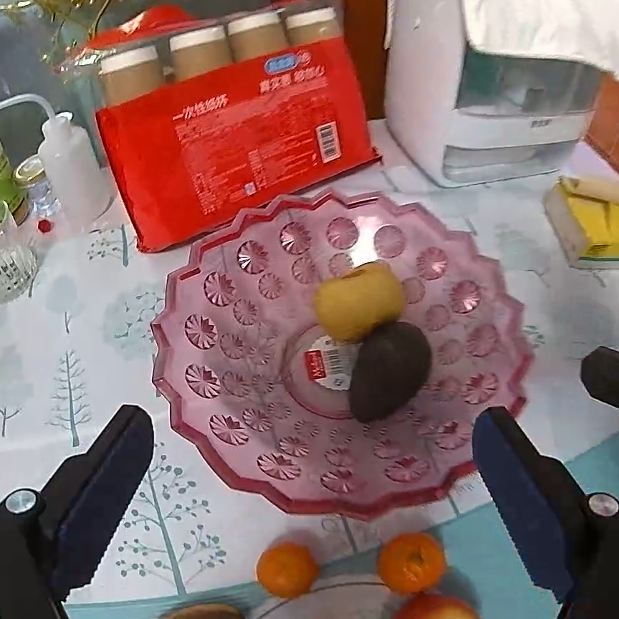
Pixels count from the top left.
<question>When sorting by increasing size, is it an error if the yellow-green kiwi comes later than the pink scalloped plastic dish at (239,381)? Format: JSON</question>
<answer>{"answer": "yes"}</answer>
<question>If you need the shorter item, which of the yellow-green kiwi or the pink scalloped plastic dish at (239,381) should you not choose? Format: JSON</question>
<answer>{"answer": "the pink scalloped plastic dish"}</answer>
